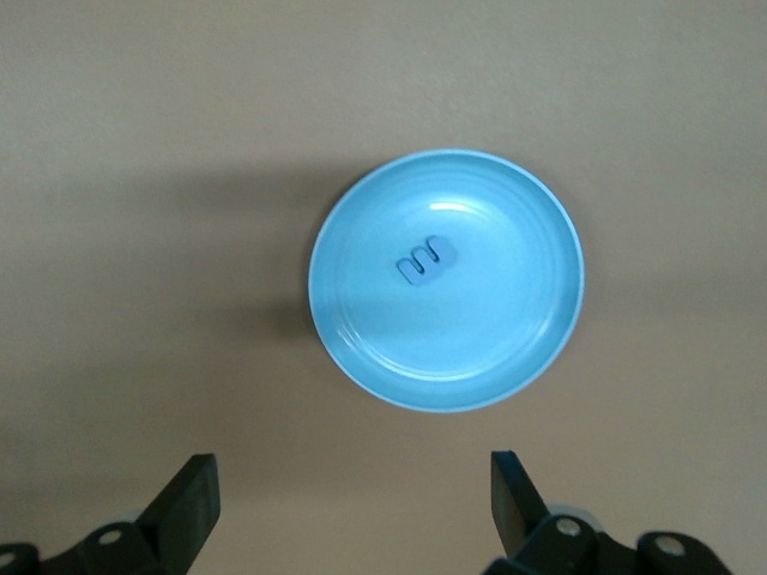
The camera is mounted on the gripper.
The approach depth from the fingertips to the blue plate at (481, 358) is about 19.9 centimeters.
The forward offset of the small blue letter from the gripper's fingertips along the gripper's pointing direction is 18.3 centimeters.
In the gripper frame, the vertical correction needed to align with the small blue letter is 6.0 centimeters up.
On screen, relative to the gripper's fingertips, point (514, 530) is lower.
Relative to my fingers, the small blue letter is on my right.
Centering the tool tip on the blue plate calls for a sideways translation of 8.7 centimeters right.
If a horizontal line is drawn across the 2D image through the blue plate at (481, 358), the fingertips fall below it.
